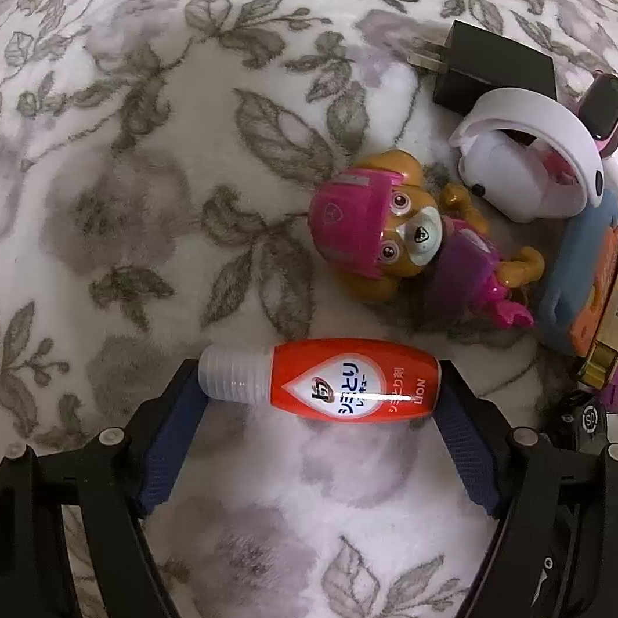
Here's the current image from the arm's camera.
The estimated width of the orange stain-remover bottle is 2.4 centimetres.
Going straight from the floral bedspread seen at (89, 165) to the orange stain-remover bottle seen at (350, 380) covers 13.4 centimetres.
Checking the floral bedspread against the orange stain-remover bottle, the farther from the camera turns out to be the floral bedspread.
